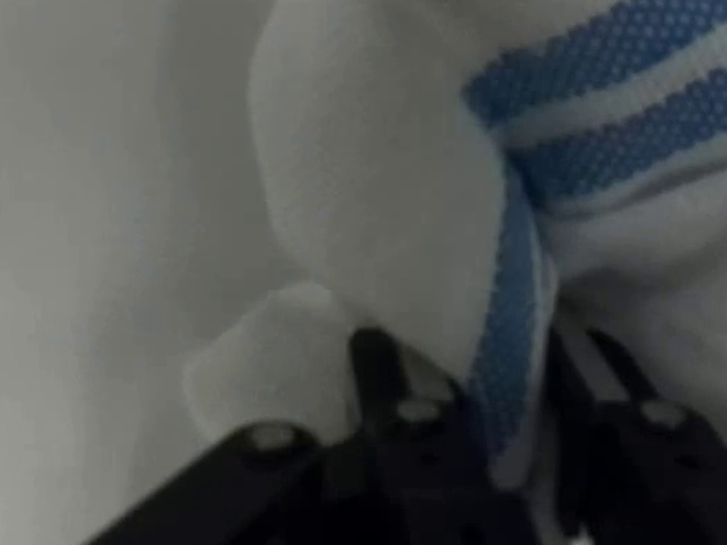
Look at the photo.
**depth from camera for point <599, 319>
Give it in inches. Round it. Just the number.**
6

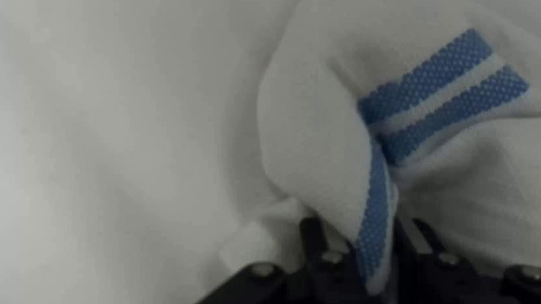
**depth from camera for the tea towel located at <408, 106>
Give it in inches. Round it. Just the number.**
6

